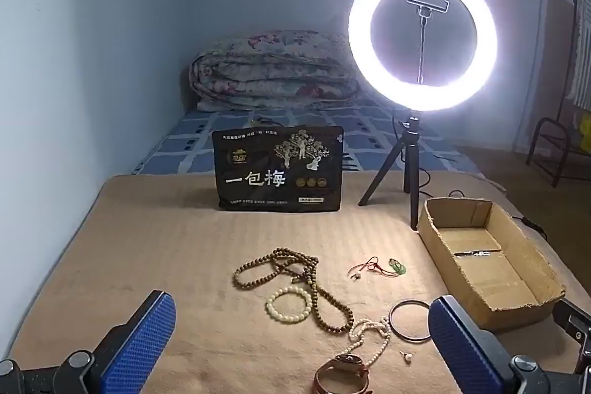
Judging from the image, the black snack bag is about 234 mm long.
The width of the black snack bag is 158 mm.
The distance of the tripod near [409, 142] from the brown-strapped watch near [345, 362] is about 394 mm.
Looking at the brown-strapped watch and the black snack bag, what sits nearer the lens is the brown-strapped watch.
